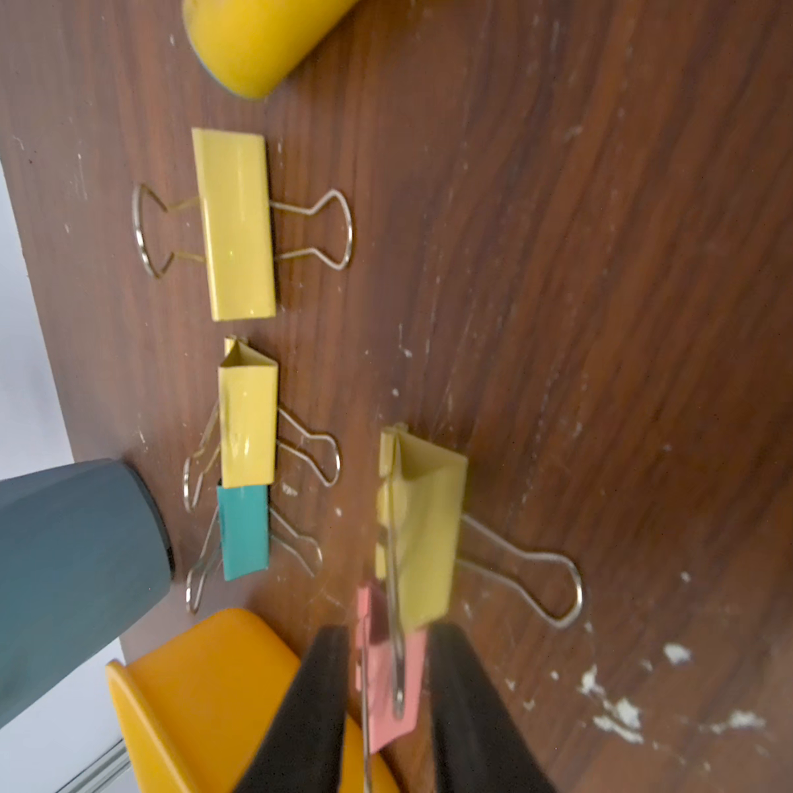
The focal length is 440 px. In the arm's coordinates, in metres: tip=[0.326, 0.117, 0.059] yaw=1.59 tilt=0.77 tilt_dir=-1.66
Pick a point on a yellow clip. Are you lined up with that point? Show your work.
Yellow clip: at (421, 469)
Spot straight below the gripper: (482, 549)
Offset right in the picture ~ -0.013 m
Offset up in the picture ~ 0.023 m
Picture right, in the arm's axes = (cos(yaw), sin(yaw)) = (cos(1.59), sin(1.59)) = (-0.019, 1.000)
Picture up, in the arm's axes = (-sin(yaw), cos(yaw)) = (-1.000, -0.019)
Move = offset right * picture right + offset up * picture up = -0.013 * (-0.019, 1.000) + 0.023 * (-1.000, -0.019) = (-0.023, -0.013) m
Goal = tip + move = (0.326, 0.117) + (-0.023, -0.013) = (0.303, 0.104) m
Length of the move = sqrt((-0.023)**2 + (-0.013)**2) = 0.026 m
Lined up (within 0.02 m)? 0.026 >= 0.02, so no
